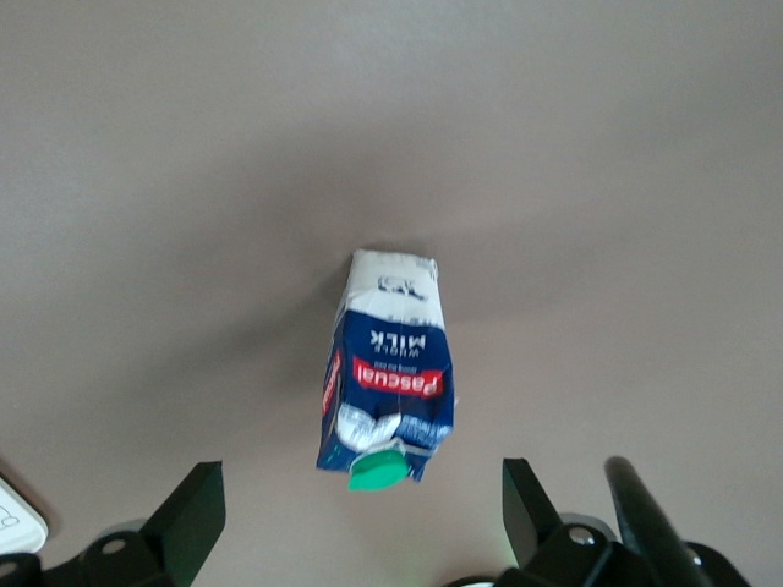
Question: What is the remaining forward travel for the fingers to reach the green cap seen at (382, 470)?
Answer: It's 9 cm.

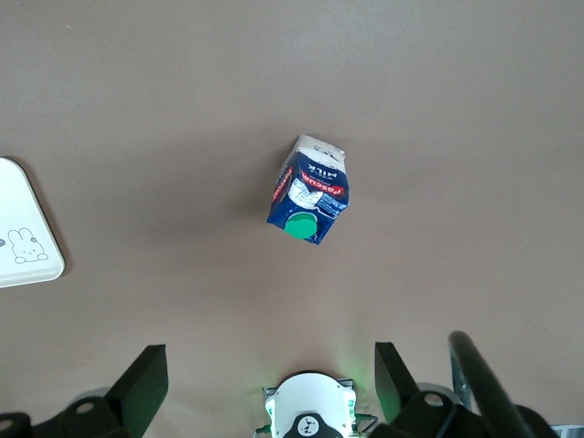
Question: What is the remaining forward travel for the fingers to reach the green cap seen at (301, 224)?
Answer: It's 21 cm.

